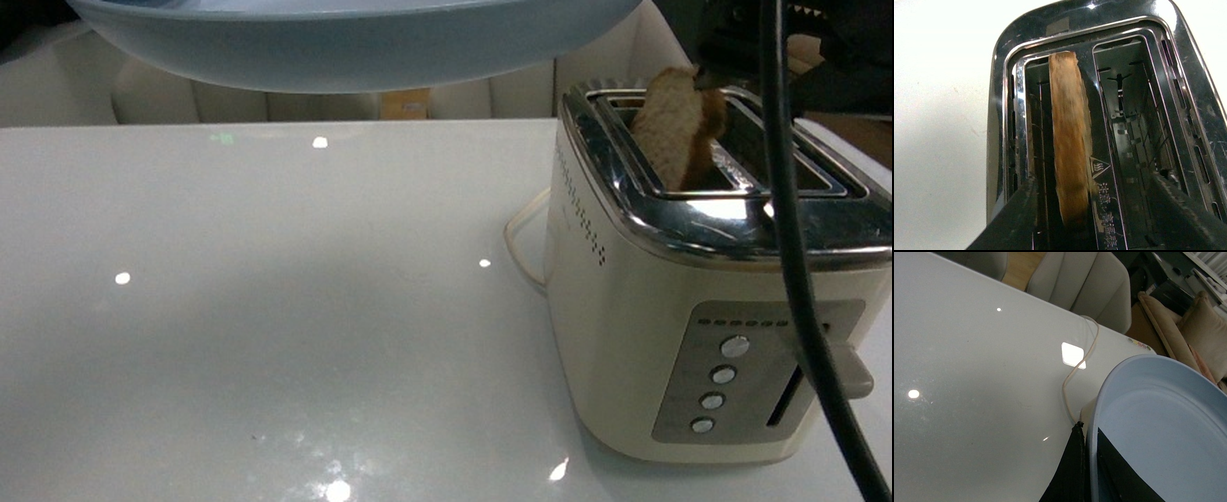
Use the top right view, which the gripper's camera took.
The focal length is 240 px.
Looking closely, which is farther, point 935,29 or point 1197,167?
point 935,29

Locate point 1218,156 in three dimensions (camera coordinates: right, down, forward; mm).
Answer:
(86, 17, 131)

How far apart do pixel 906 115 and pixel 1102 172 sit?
1.429 feet

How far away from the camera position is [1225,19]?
1.183ft

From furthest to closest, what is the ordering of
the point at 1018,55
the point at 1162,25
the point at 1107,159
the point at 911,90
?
the point at 911,90 > the point at 1018,55 > the point at 1162,25 > the point at 1107,159

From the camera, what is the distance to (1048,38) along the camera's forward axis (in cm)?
18.8

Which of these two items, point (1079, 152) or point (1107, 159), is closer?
point (1079, 152)

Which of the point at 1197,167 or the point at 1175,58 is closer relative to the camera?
the point at 1197,167

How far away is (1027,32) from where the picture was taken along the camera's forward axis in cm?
19.5

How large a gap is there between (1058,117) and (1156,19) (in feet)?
0.35

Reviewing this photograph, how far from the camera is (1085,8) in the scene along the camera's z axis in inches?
7.46

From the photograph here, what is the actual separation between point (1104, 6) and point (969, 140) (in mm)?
303

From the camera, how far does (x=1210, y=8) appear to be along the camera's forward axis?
14.66 inches

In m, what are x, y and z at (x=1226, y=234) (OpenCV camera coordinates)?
(0.045, 0.030, 0.065)

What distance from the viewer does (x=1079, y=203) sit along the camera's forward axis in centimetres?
13.1

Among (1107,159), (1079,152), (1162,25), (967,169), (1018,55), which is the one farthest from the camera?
(967,169)

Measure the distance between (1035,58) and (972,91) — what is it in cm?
27.7

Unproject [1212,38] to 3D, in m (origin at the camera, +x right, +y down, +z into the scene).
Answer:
(0.226, -0.129, 0.356)

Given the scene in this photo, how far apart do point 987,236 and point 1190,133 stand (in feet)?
0.40

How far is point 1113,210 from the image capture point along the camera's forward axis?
0.14 metres

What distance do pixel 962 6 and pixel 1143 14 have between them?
18.17 inches

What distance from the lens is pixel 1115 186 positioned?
141 mm

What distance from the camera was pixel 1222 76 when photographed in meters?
0.34
